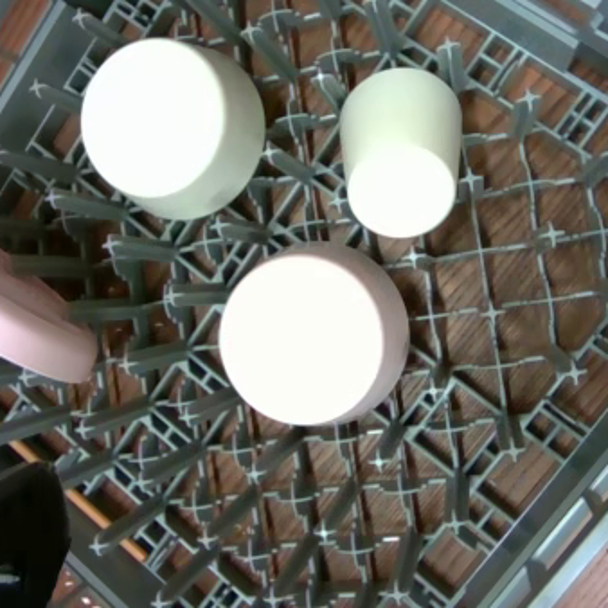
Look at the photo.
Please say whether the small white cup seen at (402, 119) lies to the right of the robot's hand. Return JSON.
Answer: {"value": true}
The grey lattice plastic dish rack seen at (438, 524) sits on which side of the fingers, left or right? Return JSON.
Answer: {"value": "right"}
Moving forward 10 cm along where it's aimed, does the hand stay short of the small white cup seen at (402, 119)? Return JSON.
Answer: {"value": true}
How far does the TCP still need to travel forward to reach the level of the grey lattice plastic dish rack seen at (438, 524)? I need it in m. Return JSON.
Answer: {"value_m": 0.223}
